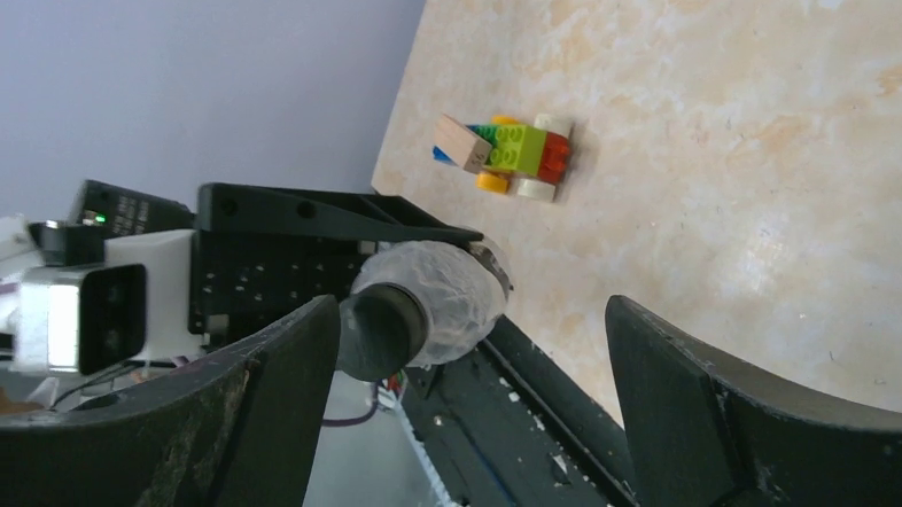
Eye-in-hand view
Q: How far do I need to slide sideways to line up with the black cap? Round it.
A: Left by 3 centimeters.
Q: What's the approach distance from the fingertips to the bottle? Round it.
A: 1 centimeter.
Q: Estimate the straight-line distance from the gripper tips to the wooden block at (460, 145). Round it.
A: 23 centimeters.
Q: sideways move needed to align with the bottle? Round it.
A: Left by 2 centimeters.
